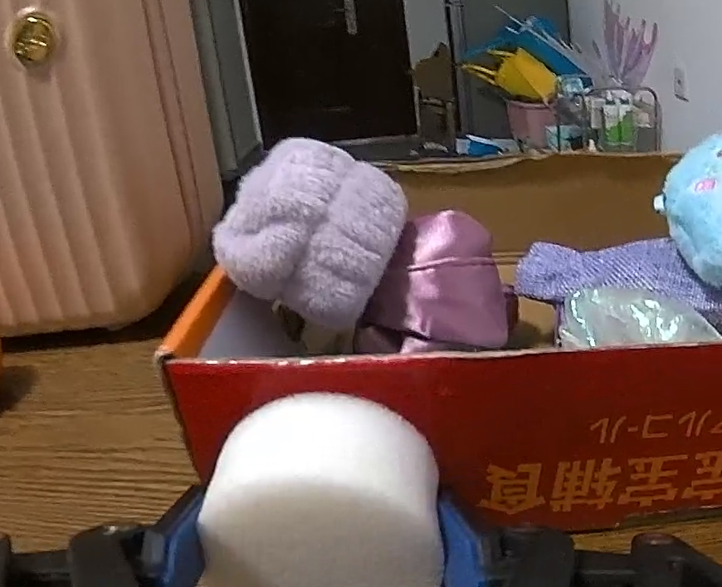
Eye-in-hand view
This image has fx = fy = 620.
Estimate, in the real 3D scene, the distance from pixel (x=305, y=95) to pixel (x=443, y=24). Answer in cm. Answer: 114.9cm
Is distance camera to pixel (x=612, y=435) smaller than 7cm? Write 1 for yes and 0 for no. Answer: 0
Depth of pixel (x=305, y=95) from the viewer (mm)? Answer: 4451mm
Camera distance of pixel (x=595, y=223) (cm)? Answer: 35.5cm
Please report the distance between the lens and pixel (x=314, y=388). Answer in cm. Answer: 15.3cm
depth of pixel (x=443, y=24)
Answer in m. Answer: 4.151m
